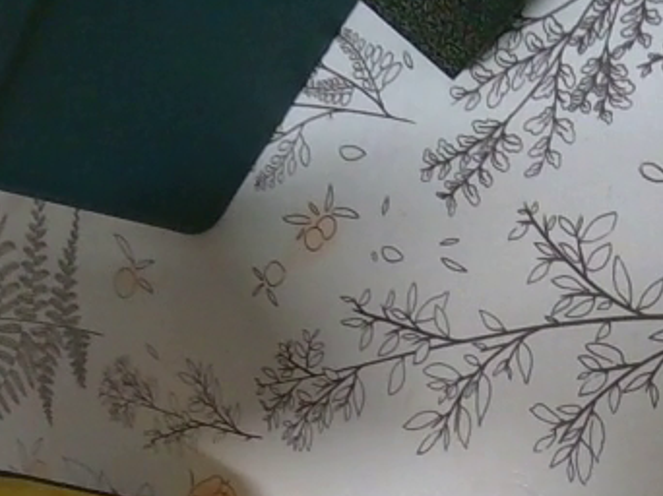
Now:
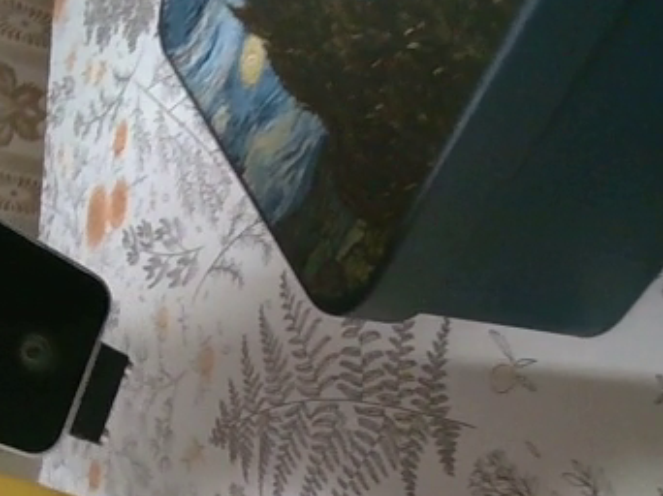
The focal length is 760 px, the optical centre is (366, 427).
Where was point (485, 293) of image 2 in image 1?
[38, 161]
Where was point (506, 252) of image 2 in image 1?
[51, 115]
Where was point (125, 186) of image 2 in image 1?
out of view
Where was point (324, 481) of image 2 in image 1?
out of view
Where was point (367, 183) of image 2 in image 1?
out of view
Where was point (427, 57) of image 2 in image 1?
out of view
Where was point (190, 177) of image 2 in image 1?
out of view
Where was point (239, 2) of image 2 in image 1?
out of view
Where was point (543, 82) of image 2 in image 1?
out of view
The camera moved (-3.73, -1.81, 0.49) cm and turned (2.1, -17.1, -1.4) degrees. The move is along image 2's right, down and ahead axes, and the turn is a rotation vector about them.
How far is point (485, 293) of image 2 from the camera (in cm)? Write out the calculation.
Match in image 1: (38, 161)
Lens distortion: small
Without the rotation = (38, 161) rotated by (-2.1, 17.1, 1.4) degrees = (291, 206)
Disparity in x = 291 − 485 = -194 px
Pixels from centre = 291 − 366 = -75 px
Depth = (focal length × move right − pixels from centre × move ahead) / disparity = (760 × (-3.73) − (-75) × 0.49) / (-194) = (-2834.8 − (-36.75)) / (-194) = -2798.05 / (-194) = 14.4 cm
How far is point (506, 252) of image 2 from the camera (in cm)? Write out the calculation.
Match in image 1: (51, 115)
Lens distortion: small
Without the rotation = (51, 115) rotated by (-2.1, 17.1, 1.4) degrees = (303, 163)
Disparity in x = 303 − 506 = -203 px
Pixels from centre = 303 − 366 = -63 px
Depth = (focal length × move right − pixels from centre × move ahead) / disparity = (760 × (-3.73) − (-63) × 0.49) / (-203) = (-2834.8 − (-30.87)) / (-203) = -2803.93 / (-203) = 13.8 cm
